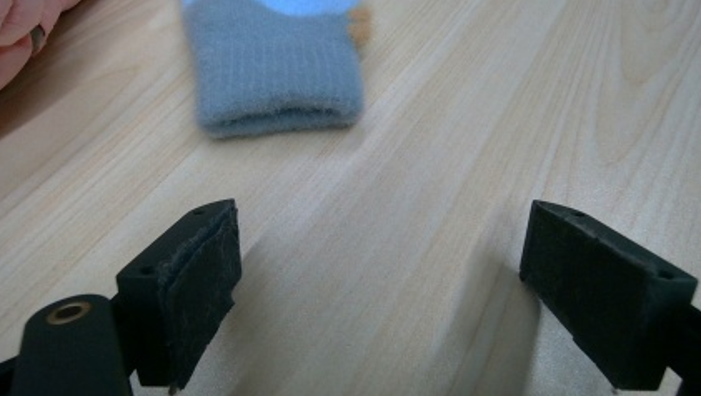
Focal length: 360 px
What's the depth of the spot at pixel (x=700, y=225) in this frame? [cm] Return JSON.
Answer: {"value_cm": 11.2}
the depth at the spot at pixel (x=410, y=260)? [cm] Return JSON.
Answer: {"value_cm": 10.6}
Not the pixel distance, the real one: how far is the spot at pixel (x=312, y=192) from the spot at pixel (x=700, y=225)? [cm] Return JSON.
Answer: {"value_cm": 12.1}
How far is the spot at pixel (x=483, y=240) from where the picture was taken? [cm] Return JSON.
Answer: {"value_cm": 10.9}
